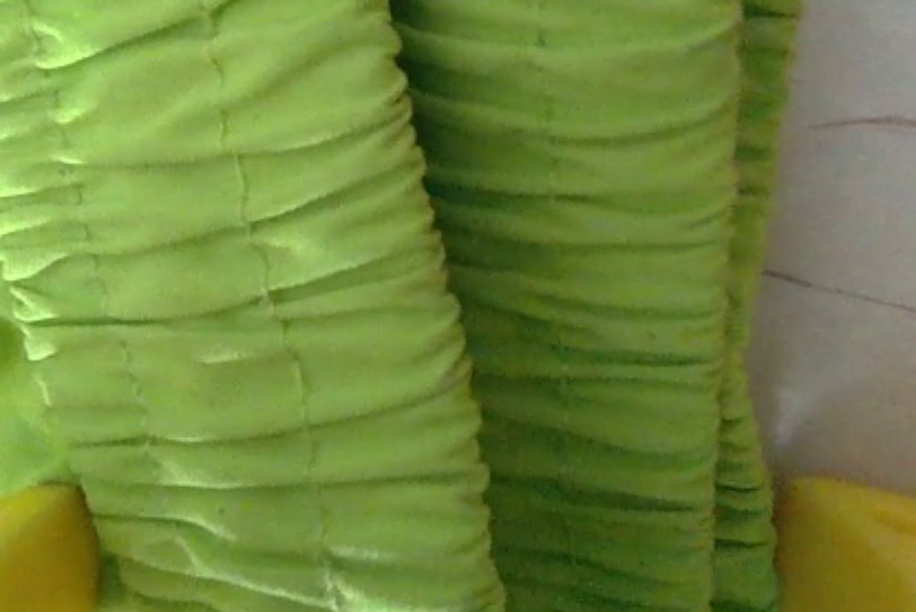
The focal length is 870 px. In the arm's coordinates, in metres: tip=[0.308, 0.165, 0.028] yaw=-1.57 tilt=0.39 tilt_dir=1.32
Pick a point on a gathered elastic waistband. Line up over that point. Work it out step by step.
Gathered elastic waistband: at (250, 155)
Where the gripper would land: (429, 529)
Error right in the picture ≈ -0.010 m
Error up in the picture ≈ 0.045 m
Picture right, in the arm's axes = (cos(yaw), sin(yaw)) = (cos(-1.57), sin(-1.57)) = (0.001, -1.000)
Picture up, in the arm's axes = (-sin(yaw), cos(yaw)) = (1.000, 0.001)
Move = error right × picture right + error up × picture up = -0.010 × (0.001, -1.000) + 0.045 × (1.000, 0.001) = (0.045, 0.010) m
New position = tip + move = (0.308, 0.165) + (0.045, 0.010) = (0.353, 0.175) m
Distance to move = √(0.045² + 0.010²) = 0.046 m
Lined up to begin with (within 0.02 m)? 0.046 ≥ 0.02, so no
